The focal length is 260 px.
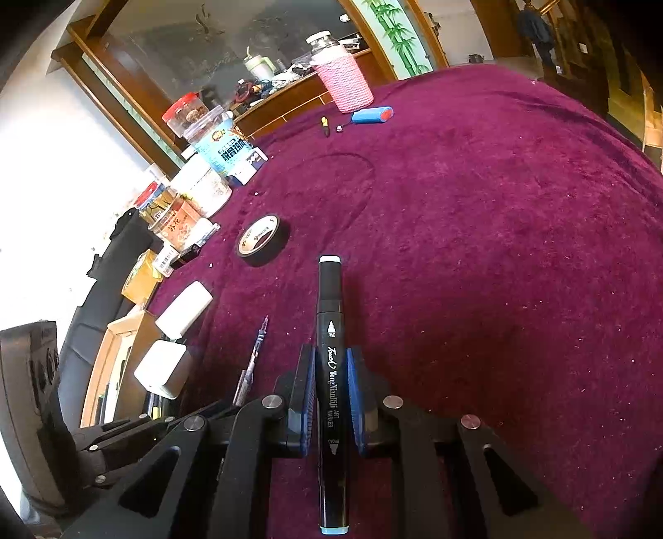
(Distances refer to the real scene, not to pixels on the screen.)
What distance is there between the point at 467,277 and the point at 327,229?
136 mm

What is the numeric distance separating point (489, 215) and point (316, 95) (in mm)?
1132

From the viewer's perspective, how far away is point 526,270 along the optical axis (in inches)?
4.60

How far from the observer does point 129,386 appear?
0.21 m

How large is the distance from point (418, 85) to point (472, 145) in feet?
1.05

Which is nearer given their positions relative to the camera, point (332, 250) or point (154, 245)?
point (332, 250)

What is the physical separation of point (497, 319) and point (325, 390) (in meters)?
0.10

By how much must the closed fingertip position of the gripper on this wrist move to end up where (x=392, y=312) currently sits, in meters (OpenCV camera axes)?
(0.038, -0.020, 0.022)

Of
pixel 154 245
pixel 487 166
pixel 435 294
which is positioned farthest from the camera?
pixel 154 245

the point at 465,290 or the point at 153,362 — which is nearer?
the point at 465,290

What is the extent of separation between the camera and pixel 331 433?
9.9cm

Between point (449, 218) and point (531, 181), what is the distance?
86 mm

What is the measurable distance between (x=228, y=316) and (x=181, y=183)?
309 mm

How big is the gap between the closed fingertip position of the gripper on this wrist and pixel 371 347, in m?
0.03

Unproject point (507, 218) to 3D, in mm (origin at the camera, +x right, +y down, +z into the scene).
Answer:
(126, -47, 141)

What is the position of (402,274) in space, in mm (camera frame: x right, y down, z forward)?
(49, -7, 163)

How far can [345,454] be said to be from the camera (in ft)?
0.31

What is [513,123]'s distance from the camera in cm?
19.0

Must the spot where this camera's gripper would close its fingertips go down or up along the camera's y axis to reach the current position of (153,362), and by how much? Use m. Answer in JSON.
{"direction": "down", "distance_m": 0.036}

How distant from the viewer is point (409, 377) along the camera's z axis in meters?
0.12

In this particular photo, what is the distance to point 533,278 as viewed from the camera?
11.2cm

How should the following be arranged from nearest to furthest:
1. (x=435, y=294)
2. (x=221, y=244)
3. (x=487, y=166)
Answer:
(x=435, y=294), (x=487, y=166), (x=221, y=244)

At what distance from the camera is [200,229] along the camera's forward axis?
37.8 centimetres

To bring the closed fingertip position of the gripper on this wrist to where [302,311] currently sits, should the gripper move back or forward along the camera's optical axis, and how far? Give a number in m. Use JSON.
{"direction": "forward", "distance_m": 0.059}

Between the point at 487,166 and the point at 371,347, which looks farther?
the point at 487,166

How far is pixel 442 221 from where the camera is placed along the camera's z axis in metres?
0.17

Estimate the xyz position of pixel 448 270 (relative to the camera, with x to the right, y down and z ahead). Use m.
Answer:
(0.075, -0.010, 0.146)
